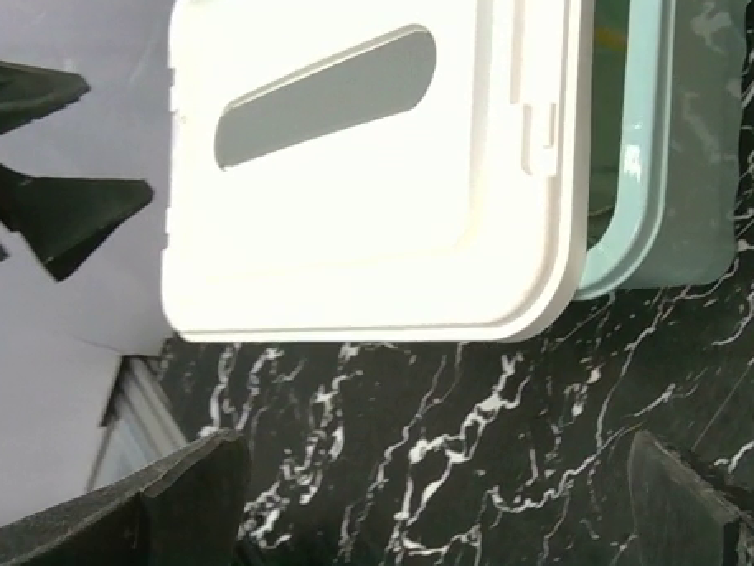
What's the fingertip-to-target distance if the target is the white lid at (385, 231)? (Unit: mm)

about 166 millimetres

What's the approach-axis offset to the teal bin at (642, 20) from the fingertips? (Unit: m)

about 0.156 metres

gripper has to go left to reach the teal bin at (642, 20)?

no

